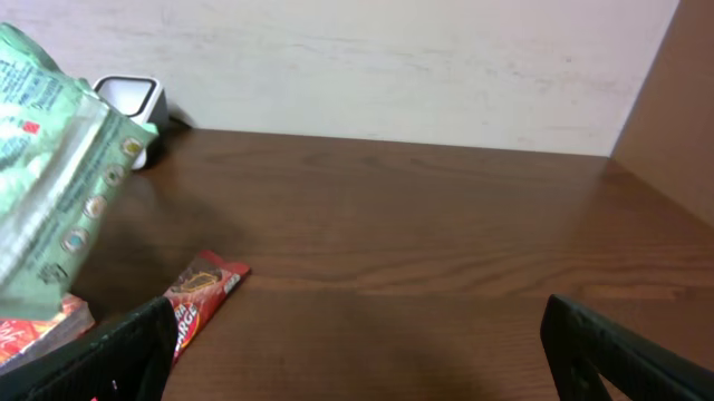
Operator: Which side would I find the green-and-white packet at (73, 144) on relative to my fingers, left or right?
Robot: Left
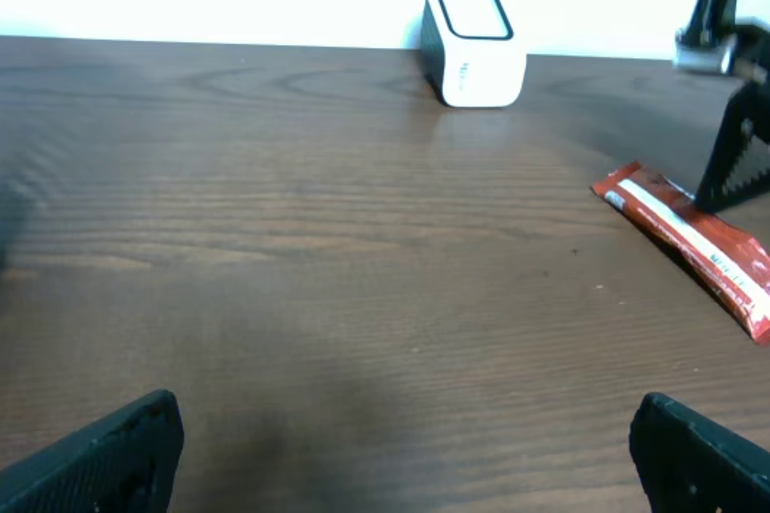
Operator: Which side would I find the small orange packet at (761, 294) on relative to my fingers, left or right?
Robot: Right
